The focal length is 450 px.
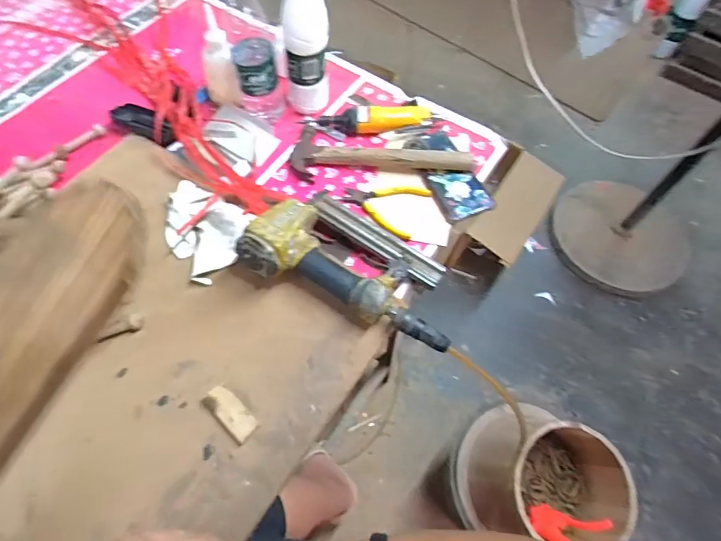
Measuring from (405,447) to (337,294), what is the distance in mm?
668

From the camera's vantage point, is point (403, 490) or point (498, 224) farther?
point (498, 224)

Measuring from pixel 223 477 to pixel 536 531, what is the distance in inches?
19.55

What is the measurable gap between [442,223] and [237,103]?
0.374 meters

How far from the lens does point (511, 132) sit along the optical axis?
5.075ft

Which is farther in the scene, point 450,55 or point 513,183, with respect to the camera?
point 450,55

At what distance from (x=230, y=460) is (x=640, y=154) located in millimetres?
1164

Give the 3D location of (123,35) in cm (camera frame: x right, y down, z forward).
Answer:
(-41.9, -41.5, 80.0)

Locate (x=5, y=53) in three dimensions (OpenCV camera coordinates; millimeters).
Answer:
(-607, -371, 773)

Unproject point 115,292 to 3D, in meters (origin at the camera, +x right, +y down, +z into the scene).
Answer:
(-0.091, 0.008, 0.168)

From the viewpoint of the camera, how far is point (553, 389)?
1117mm

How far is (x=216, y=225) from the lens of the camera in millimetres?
599

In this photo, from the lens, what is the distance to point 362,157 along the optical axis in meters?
0.668

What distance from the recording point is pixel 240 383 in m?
0.521

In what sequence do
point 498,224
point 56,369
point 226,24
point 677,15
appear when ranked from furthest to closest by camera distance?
point 677,15 → point 498,224 → point 226,24 → point 56,369

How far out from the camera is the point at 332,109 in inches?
29.46

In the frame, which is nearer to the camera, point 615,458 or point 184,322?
point 184,322

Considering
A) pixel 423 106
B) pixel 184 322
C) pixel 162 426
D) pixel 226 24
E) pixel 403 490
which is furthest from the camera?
pixel 403 490

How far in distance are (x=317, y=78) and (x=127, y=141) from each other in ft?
0.976

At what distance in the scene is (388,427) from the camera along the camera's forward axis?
106.2 centimetres

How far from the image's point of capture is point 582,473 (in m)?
0.778

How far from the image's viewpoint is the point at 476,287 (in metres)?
1.248

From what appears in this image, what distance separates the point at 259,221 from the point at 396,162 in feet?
0.770
